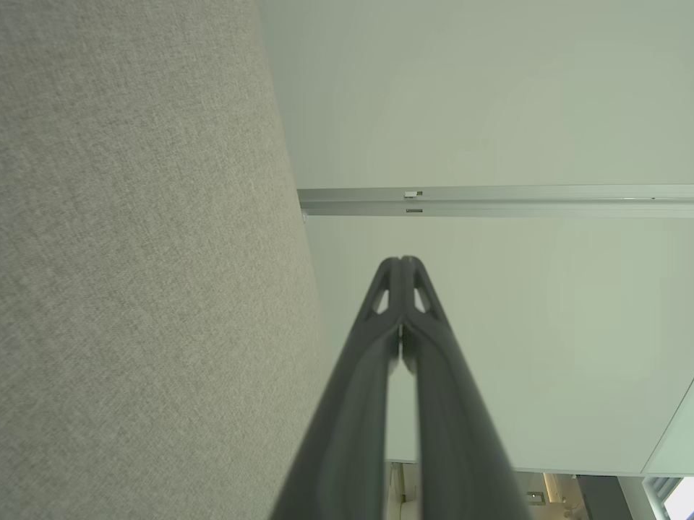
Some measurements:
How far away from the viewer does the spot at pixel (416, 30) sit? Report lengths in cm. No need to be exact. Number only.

52

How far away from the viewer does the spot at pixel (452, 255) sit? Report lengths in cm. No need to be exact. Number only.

75

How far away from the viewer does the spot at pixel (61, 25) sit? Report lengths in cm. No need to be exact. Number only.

14

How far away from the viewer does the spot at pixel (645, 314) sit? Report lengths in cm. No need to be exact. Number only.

73

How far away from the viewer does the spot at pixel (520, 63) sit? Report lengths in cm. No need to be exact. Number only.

51

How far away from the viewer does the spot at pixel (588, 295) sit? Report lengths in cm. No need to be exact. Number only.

73

